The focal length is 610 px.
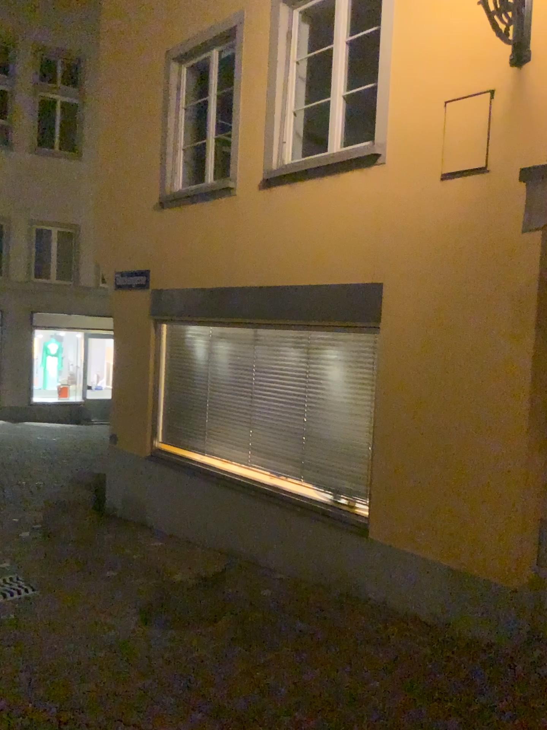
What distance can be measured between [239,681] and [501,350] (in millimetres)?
2423

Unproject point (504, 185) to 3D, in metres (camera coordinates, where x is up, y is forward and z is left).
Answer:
(1.04, 3.67, -1.40)

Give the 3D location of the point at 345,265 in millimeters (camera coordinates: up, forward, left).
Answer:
(698, 4621, -551)

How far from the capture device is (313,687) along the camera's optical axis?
3234 mm

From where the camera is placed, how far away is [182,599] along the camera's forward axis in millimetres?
4266

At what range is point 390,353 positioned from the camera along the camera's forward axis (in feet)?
14.1

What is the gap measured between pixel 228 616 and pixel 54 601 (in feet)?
4.25

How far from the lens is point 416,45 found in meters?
4.15

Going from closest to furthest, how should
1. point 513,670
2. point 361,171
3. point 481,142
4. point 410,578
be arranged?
point 513,670 → point 481,142 → point 410,578 → point 361,171

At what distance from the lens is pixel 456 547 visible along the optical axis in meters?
3.90

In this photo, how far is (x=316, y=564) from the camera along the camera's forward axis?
189 inches

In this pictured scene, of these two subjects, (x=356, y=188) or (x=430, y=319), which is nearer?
(x=430, y=319)

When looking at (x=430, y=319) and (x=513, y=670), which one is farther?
(x=430, y=319)

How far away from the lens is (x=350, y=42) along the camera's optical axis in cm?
469

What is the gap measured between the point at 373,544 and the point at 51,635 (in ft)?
7.31

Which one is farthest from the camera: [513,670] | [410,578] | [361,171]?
[361,171]

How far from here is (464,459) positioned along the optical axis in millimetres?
3873

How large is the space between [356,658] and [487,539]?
42.2 inches

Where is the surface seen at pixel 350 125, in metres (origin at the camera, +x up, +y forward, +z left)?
(1.78, 4.66, -0.60)

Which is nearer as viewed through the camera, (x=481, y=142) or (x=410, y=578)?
(x=481, y=142)

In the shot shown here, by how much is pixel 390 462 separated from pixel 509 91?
8.17 ft

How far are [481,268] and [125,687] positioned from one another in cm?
317

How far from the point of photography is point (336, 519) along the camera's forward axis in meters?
4.73
